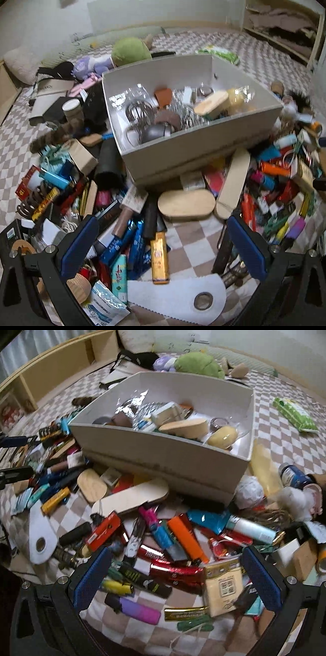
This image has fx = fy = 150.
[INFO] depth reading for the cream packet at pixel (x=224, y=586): 14.7 cm
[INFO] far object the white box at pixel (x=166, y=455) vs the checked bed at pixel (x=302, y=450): The checked bed
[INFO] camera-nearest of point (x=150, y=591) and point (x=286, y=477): Point (x=150, y=591)
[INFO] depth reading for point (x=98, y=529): 20.0 cm
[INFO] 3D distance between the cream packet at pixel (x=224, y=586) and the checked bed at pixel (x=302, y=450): 40.5 cm
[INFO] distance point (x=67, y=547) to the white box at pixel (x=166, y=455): 21.3 cm
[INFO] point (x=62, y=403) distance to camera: 47.4 cm
